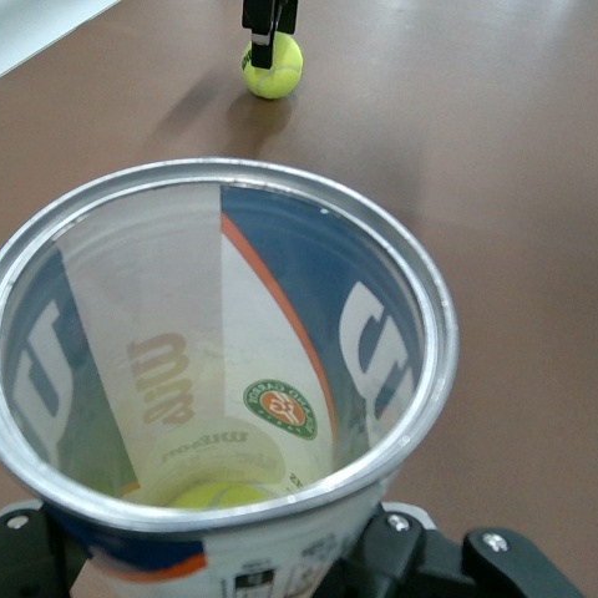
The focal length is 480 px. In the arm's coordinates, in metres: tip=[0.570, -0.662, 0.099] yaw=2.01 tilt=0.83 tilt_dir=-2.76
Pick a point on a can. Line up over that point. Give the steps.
Can: at (398, 324)
Spot straight below the gripper: (221, 563)
Offset right in the image ≈ 0.043 m
Offset up in the image ≈ 0.012 m
Image right, in the arm's axes = (cos(yaw), sin(yaw)) = (cos(2.01), sin(2.01)) = (-0.425, 0.905)
Image up, in the arm's axes = (-sin(yaw), cos(yaw)) = (-0.905, -0.425)
Move = offset right × image right + offset up × image up = 0.043 × (-0.425, 0.905) + 0.012 × (-0.905, -0.425) = (-0.029, 0.034) m
Goal = tip + move = (0.570, -0.662) + (-0.029, 0.034) = (0.541, -0.628) m
Length of the move = √((-0.029)² + 0.034²) = 0.045 m
Lined up before moving (within 0.02 m)? 0.045 ≥ 0.02, so no
